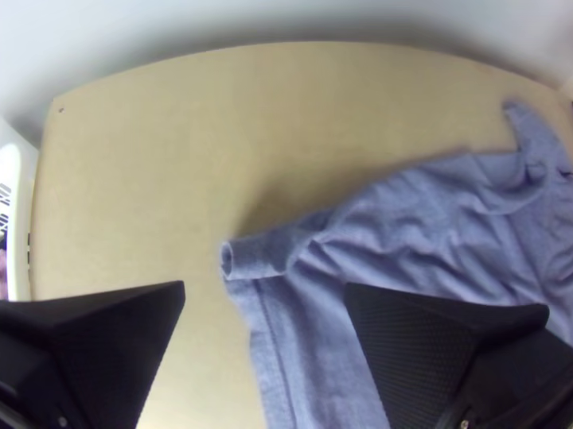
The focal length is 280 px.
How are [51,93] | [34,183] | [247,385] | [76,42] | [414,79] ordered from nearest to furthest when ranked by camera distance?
[247,385] < [34,183] < [414,79] < [76,42] < [51,93]

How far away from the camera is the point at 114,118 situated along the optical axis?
22.0cm

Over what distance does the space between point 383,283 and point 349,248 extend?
3.8cm

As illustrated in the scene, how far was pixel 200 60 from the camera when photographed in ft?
0.798

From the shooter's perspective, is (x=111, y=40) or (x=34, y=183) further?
(x=111, y=40)

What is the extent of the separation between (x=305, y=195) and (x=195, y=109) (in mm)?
127

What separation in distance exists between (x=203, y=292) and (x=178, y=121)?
150mm

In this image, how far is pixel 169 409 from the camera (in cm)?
16.2

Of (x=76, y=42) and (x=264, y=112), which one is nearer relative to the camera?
(x=264, y=112)

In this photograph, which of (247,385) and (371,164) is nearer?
(247,385)

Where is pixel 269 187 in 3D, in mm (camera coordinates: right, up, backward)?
(-13, 21, -213)

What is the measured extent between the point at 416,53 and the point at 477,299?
28.7 centimetres

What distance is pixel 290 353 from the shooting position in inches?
7.20

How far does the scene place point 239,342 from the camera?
182 mm

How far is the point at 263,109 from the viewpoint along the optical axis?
0.231m

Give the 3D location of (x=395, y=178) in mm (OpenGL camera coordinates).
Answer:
(94, 31, -223)

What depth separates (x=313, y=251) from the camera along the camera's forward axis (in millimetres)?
202

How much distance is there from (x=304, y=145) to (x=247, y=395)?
0.671ft

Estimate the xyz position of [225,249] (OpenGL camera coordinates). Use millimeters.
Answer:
(-44, -25, -193)

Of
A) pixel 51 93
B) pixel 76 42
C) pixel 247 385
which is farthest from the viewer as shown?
pixel 51 93

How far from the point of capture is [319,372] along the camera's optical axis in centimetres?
18.0

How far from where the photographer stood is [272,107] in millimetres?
232

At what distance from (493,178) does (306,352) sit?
0.856ft
